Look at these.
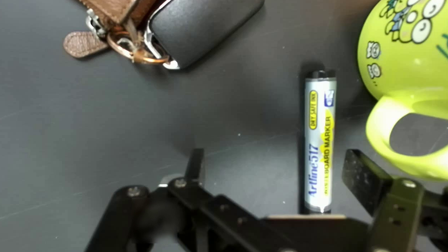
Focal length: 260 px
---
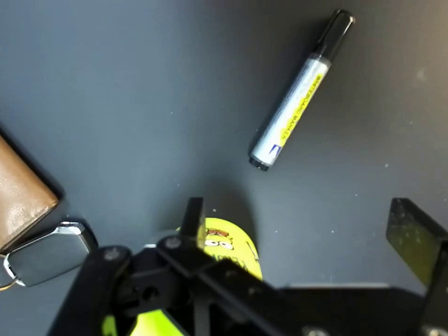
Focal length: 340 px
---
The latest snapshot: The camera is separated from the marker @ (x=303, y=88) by 251 millimeters.
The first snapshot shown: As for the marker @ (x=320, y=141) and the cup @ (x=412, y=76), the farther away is the marker.
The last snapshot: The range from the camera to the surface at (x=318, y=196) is 283 millimeters.
